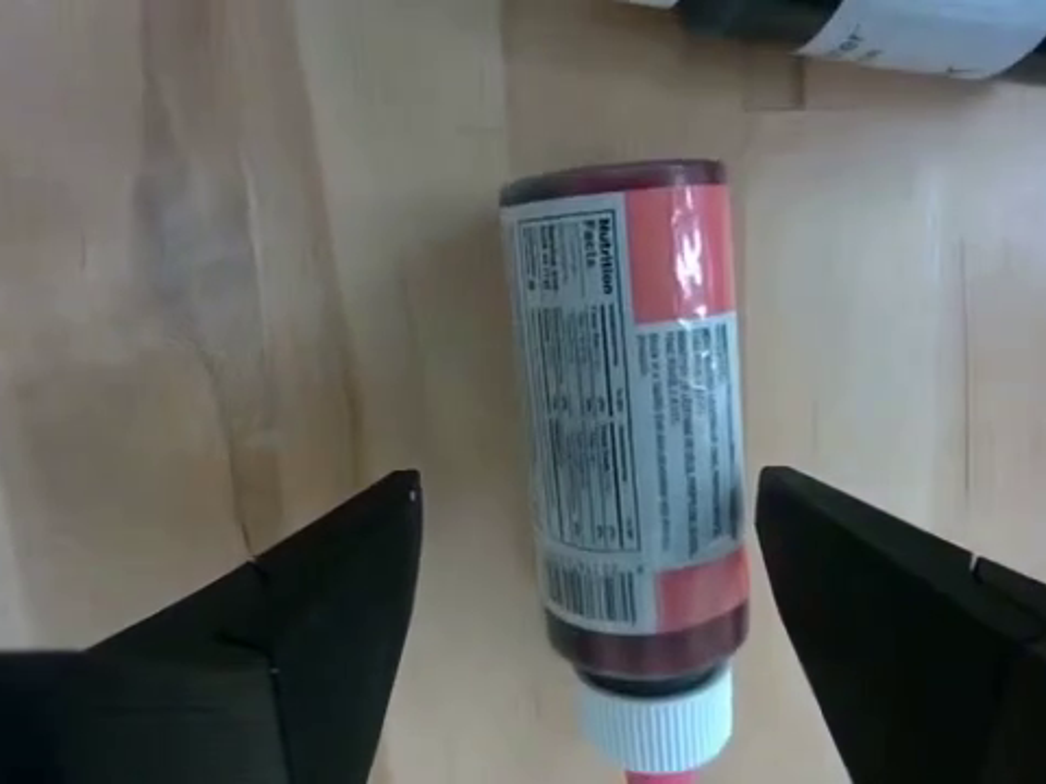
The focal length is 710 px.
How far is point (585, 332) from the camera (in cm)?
10.3
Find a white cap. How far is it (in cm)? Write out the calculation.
Position in the image: (661, 732)
Edge pixels: (584, 731), (731, 715)
Apparent size = sqrt((731 - 584)^2 + (731 - 715)^2) = 148 px
Actual size ≈ 2.4 cm
Distance = focal length * actual size / apparent size = 710 * 2.4 / 148 = 11.5 cm
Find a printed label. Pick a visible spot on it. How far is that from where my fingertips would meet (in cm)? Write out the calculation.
Where the fingertips would meet: pixel (608, 507), depth ≈ 10.9 cm
Printed label: pixel (962, 40), depth ≈ 11.6 cm
Ahead = object depth - fingertip depth = 11.6 - 10.9 = 0.7 cm
Right of the fingertips ≈ 5.9 cm
Down from the fingertips ≈ -7.6 cm
Total distance = sqrt(ahead^2 + right^2 + down^2) = sqrt(0.7^2 + 5.9^2 + (-7.6)^2) = 9.6 cm
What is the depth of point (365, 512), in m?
0.088
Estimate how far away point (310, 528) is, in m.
0.084
